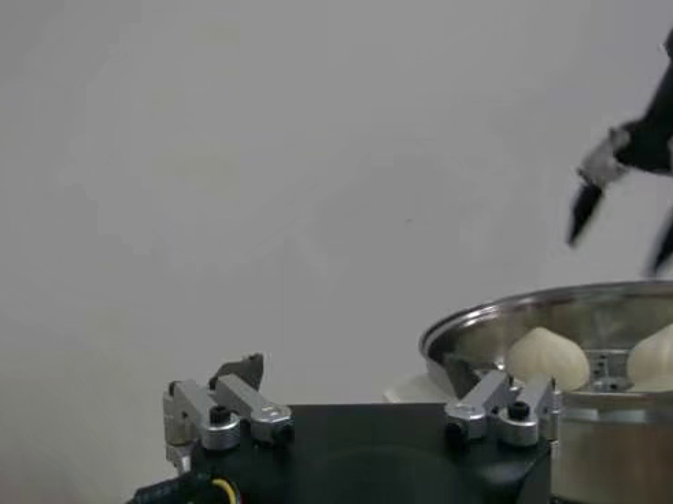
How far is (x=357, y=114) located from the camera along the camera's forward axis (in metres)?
0.62

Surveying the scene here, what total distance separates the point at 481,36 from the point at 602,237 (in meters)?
0.34

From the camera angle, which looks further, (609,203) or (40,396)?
(609,203)

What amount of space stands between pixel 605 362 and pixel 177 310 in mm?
519

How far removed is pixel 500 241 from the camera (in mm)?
651

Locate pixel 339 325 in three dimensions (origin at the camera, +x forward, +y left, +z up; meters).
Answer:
(0.640, -0.004, -0.104)

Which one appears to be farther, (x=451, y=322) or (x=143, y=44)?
(x=143, y=44)

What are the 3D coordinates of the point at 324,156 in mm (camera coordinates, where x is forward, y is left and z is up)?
(622, 17, 131)

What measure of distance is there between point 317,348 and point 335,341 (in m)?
0.03

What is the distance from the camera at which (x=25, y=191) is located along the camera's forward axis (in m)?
0.59

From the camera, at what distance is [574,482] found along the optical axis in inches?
10.14

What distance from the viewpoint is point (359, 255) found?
0.64 metres

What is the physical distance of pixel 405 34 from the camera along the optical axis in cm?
61.9

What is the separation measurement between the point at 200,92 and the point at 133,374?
1.307 ft

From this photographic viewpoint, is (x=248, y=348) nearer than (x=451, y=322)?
No

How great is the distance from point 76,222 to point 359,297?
1.313 ft

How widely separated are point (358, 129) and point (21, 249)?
485 millimetres

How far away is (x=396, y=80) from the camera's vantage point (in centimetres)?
62.2

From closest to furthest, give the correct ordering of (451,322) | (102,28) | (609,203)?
(451,322) → (102,28) → (609,203)

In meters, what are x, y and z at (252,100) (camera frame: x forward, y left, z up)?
(0.610, 0.113, 0.205)

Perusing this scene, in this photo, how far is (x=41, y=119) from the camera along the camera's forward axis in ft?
1.93

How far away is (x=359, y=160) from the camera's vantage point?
62.6cm

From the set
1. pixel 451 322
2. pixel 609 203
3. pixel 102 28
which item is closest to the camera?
pixel 451 322
